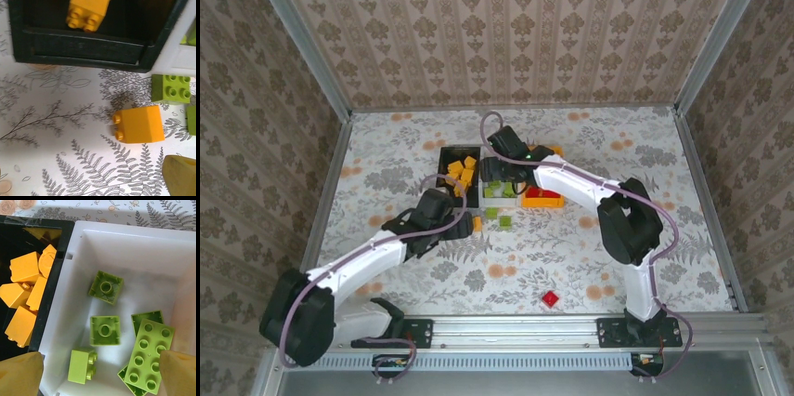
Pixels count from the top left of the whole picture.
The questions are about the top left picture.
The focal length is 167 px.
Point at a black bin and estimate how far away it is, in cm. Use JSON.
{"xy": [80, 47], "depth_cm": 13.2}
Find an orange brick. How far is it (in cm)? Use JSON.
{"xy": [139, 123], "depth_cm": 14.7}
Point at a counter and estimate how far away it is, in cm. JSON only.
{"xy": [24, 128], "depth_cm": 15.3}
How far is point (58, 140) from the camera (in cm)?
15.7
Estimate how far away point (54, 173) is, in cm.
15.3
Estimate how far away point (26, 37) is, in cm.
11.9
